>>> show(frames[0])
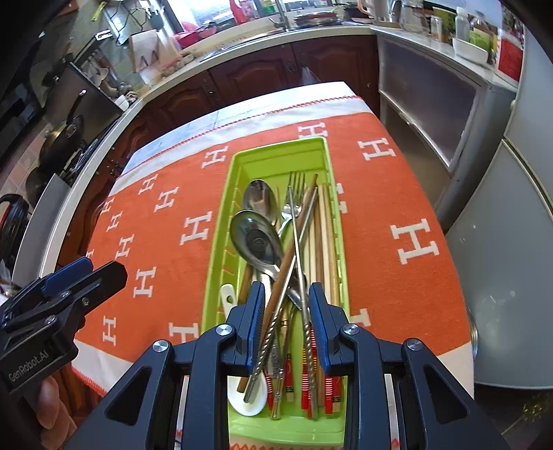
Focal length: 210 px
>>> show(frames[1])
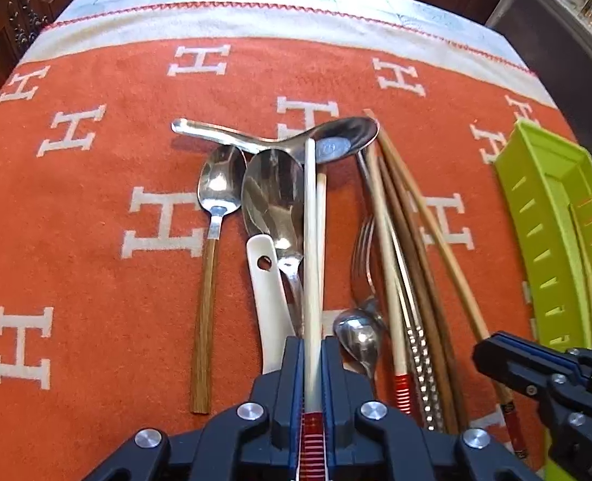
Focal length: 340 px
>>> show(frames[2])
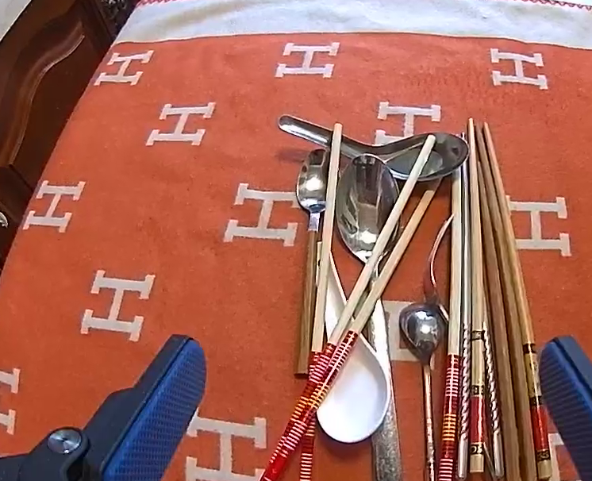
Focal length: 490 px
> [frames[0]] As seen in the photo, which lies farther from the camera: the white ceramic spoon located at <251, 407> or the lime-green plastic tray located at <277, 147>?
lime-green plastic tray
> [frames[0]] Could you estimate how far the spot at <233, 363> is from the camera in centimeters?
6.5
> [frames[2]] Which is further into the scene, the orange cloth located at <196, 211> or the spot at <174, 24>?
spot at <174, 24>
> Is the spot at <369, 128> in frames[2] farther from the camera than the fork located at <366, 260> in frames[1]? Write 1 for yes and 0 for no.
1
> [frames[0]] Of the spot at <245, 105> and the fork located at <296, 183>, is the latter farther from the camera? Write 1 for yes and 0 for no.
0
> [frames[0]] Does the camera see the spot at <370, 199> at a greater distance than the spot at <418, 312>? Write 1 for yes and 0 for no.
1
